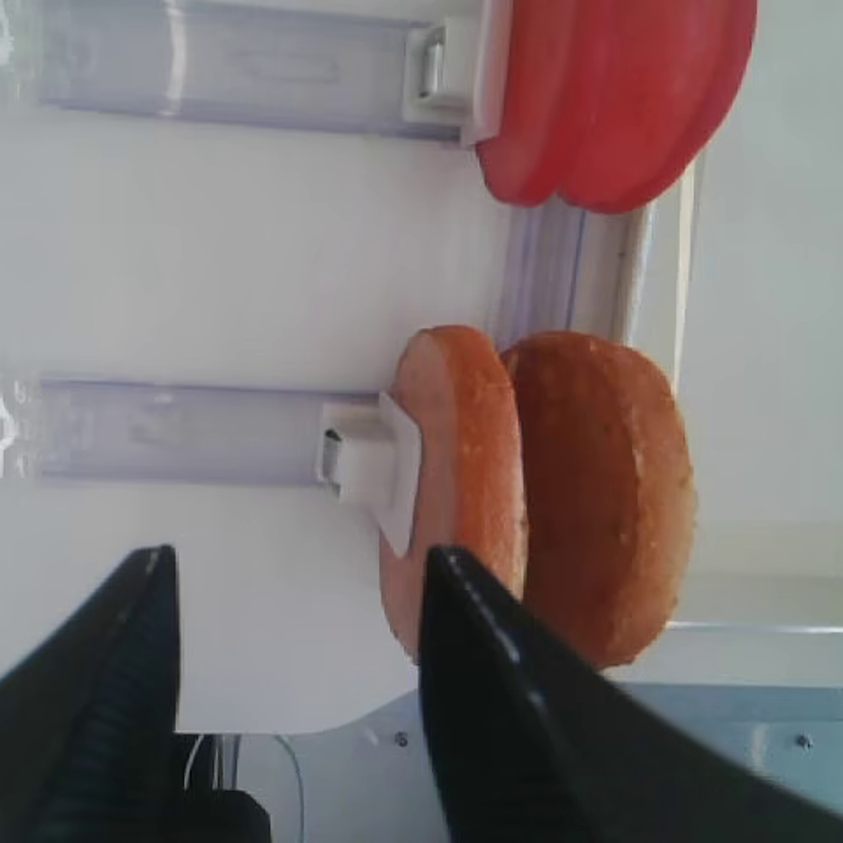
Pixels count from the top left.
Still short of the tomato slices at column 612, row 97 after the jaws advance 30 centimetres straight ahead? no
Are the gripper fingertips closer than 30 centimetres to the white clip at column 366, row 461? yes
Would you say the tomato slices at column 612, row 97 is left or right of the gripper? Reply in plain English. Right for the tomato slices at column 612, row 97.
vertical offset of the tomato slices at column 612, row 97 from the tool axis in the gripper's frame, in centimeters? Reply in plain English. 5.7 centimetres up in the tool frame.
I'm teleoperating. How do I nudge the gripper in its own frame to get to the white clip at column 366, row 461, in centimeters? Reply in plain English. The gripper should go 2.1 centimetres right, 4.3 centimetres down and 12.3 centimetres forward.
